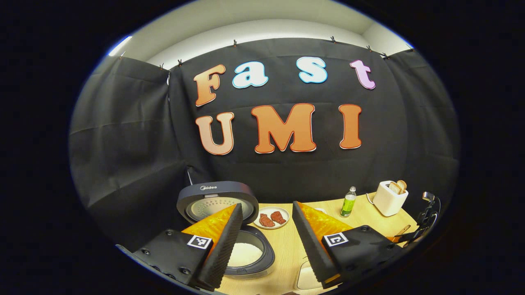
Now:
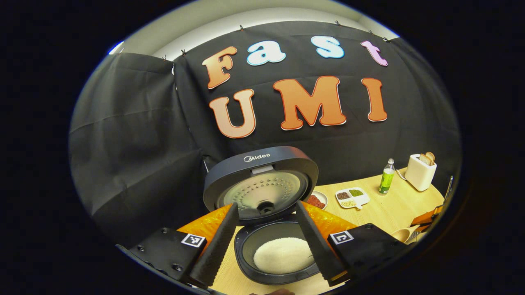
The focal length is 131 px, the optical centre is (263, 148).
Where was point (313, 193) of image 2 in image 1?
[276, 210]
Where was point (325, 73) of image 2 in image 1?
[302, 100]
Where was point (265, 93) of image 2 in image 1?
[244, 117]
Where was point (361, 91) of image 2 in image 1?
[337, 118]
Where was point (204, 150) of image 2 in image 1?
[189, 161]
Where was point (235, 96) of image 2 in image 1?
[218, 117]
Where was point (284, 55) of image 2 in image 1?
[266, 78]
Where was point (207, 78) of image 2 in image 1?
[196, 95]
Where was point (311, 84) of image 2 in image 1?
[286, 111]
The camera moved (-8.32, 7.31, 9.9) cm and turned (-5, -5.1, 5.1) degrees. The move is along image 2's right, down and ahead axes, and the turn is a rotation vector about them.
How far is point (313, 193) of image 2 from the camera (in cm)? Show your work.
Same point in image 1: (276, 210)
Lens distortion: too large to triangulate
Depth ≈ 60.2 cm
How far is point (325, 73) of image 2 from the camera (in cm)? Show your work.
Same point in image 1: (302, 100)
Lens distortion: too large to triangulate
Depth ≈ 56.1 cm
